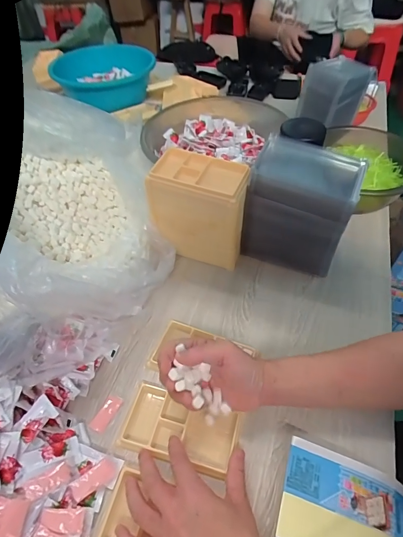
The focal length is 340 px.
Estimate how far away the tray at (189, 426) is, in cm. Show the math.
Edge pixels: (129, 413), (233, 448)
True size: about 13.0 cm
Size in pixels = sqrt((233 - 129)^2 + (448 - 413)^2) = 110 px
Distance from the camera = focal length * true size / size in pixels = 340 * 13.0 / 110 = 40.2 cm
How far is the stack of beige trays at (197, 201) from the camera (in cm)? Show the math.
Edge pixels: (145, 187), (244, 211)
True size: about 15.7 cm
Size in pixels = sqrt((244 - 145)^2 + (211 - 187)^2) = 102 px
Distance from the camera = focal length * true size / size in pixels = 340 * 15.7 / 102 = 52.3 cm
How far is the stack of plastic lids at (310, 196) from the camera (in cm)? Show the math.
Edge pixels: (318, 146), (283, 266)
True size: about 18.8 cm
Size in pixels = sqrt((318 - 283)^2 + (266 - 146)^2) = 125 px
Distance from the camera = focal length * true size / size in pixels = 340 * 18.8 / 125 = 51.1 cm
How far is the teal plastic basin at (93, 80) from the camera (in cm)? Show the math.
Edge pixels: (48, 67), (154, 67)
True size: about 30.7 cm
Size in pixels = 154 - 48 = 106 px
Distance from the camera = focal length * true size / size in pixels = 340 * 30.7 / 106 = 98.5 cm
